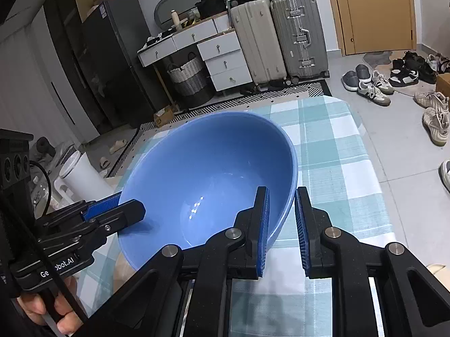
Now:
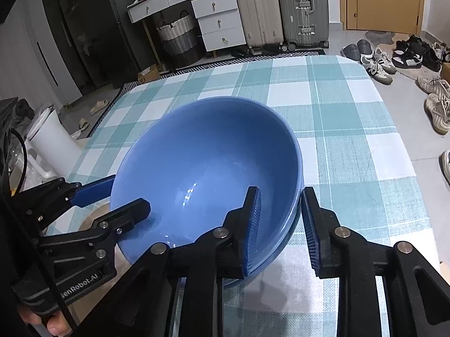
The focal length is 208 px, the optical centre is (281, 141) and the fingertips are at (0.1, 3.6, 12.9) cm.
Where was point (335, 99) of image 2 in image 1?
[319, 137]
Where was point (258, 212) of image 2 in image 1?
[268, 213]
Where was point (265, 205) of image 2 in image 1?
[272, 208]
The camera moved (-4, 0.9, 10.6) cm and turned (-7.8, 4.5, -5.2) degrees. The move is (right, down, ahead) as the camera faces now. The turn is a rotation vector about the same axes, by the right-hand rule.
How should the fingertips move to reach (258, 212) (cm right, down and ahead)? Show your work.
Same point in image 1: (268, 213)
Lens distortion: too large to triangulate
Depth ≈ 11.6 cm
Right of the camera ≈ -1.3 cm
Down from the camera ≈ 4.2 cm
Offset = (right, down, depth) − fingertips = (-1.3, 4.2, 11.6) − (0.1, 3.6, 12.9) = (-1.4, 0.6, -1.3) cm
Between the fingers? yes
